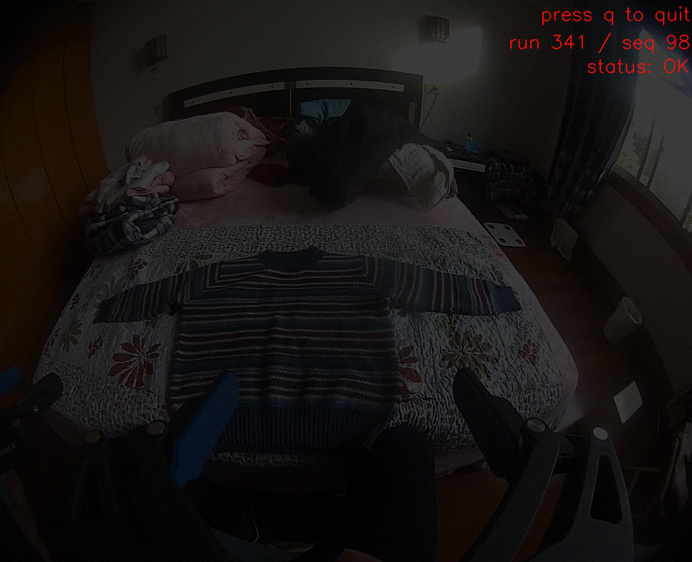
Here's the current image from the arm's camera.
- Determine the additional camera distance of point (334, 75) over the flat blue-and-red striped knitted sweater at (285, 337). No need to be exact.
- Roughly 840 mm farther from the camera.
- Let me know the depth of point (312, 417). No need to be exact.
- 431 mm from the camera.
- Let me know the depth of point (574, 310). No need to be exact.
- Around 1228 mm.
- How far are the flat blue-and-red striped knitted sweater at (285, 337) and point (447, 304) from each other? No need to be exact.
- Around 399 mm.
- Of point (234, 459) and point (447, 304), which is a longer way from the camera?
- Point (447, 304) is more distant.
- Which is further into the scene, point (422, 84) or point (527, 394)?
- It would be point (422, 84).
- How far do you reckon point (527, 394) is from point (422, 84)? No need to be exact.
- They're about 2054 mm apart.
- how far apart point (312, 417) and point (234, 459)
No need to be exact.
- Approximately 178 mm.
